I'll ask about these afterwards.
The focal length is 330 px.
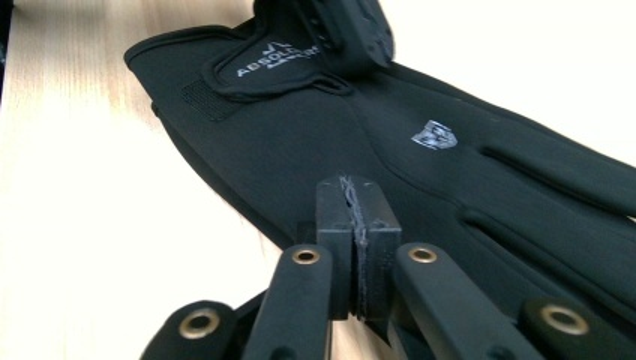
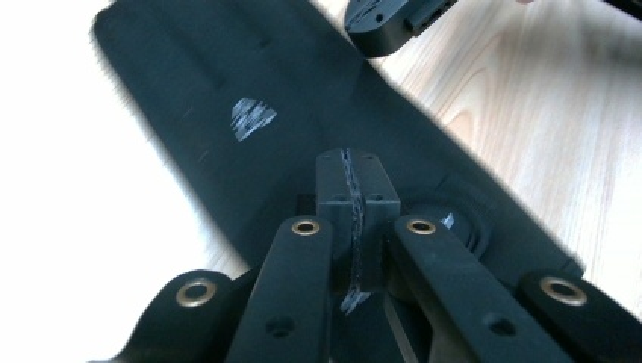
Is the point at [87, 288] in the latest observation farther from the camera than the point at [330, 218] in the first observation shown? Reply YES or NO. YES
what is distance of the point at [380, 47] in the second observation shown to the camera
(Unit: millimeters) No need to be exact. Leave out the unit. 126
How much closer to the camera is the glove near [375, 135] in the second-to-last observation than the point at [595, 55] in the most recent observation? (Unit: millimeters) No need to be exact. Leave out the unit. 88
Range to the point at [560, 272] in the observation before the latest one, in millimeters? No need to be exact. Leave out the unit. 103
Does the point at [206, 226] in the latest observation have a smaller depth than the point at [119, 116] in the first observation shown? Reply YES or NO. YES
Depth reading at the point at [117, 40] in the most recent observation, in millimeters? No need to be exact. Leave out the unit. 156
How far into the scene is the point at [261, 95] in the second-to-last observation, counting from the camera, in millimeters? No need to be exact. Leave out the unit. 158
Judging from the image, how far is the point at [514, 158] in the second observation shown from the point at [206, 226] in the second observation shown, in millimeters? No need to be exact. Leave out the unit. 161
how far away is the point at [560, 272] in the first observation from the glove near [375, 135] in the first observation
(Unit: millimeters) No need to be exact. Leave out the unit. 82
